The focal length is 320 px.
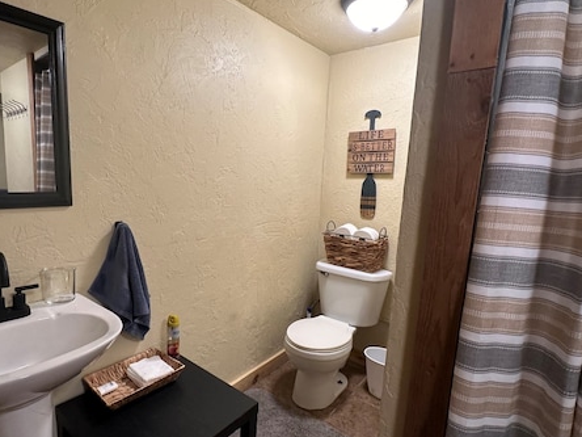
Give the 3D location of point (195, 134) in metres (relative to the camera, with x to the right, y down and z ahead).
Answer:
(-0.46, -0.40, 1.50)

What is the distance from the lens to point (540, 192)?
0.72 meters

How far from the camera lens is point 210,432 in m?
1.04

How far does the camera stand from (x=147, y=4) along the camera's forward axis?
126 cm

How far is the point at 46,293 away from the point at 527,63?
1498 mm

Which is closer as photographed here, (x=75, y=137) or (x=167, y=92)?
(x=75, y=137)

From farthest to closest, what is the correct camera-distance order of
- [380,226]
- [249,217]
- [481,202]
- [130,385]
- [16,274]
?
[380,226] > [249,217] > [130,385] > [16,274] > [481,202]

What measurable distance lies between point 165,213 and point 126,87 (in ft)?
1.77

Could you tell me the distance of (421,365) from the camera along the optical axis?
0.84 m

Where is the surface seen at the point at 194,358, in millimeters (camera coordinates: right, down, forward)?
(-516, 738, 1627)

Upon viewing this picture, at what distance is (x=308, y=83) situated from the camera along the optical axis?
218 cm

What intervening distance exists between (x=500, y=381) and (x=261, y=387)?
155 cm

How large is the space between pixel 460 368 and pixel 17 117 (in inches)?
56.7

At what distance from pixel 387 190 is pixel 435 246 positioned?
1410 millimetres

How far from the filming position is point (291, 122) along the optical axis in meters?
2.08

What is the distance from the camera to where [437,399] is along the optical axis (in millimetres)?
826

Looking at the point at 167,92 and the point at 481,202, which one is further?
the point at 167,92

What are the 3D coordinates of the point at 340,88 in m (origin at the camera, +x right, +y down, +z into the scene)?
(0.32, -0.90, 2.32)

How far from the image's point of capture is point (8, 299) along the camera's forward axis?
968 mm

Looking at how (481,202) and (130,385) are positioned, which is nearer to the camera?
(481,202)

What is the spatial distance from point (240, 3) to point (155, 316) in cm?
160

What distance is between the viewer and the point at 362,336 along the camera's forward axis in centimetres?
232

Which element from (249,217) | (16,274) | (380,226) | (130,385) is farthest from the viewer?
(380,226)
